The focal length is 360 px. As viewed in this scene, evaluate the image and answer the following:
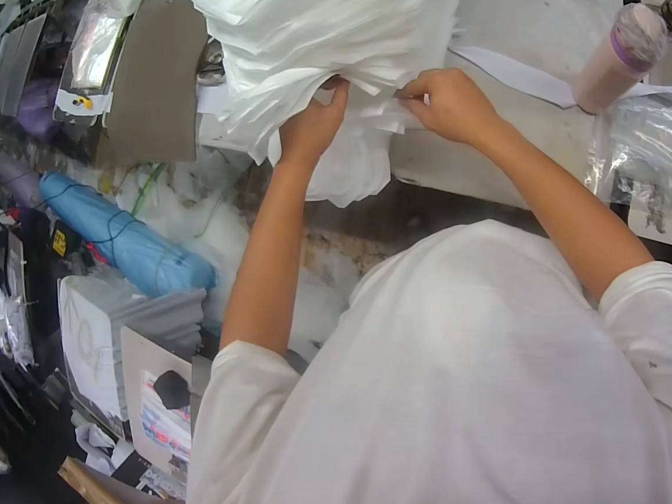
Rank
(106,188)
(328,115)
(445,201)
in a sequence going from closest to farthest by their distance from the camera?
(328,115) → (445,201) → (106,188)

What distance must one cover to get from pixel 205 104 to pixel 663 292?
863 mm

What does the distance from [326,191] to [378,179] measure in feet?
0.290

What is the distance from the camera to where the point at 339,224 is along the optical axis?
1.516 metres

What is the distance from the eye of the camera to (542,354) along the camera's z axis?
22.2 centimetres

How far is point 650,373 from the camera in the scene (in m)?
0.173

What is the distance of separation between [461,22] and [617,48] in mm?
325

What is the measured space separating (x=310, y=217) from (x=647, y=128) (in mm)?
1317

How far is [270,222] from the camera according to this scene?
41.1 cm

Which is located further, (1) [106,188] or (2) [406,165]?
(1) [106,188]

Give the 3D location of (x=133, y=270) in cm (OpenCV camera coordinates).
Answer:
(-106.9, 12.6, 168.4)

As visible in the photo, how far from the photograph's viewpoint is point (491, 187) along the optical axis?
0.564m

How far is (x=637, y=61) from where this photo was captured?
275 millimetres

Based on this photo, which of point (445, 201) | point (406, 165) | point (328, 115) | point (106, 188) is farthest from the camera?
point (106, 188)

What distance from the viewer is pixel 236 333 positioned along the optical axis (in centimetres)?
38.3

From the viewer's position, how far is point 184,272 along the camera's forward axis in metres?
1.647

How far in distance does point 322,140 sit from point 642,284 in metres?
0.381

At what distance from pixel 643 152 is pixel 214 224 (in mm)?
1701

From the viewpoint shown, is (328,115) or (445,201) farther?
(445,201)

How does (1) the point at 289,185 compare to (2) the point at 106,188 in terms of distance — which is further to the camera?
(2) the point at 106,188

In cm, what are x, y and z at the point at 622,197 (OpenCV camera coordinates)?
(50.5, -8.2, 48.8)

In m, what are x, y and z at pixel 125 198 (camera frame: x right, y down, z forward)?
(-1.294, -0.276, 1.913)

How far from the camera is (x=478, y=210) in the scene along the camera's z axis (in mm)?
1488
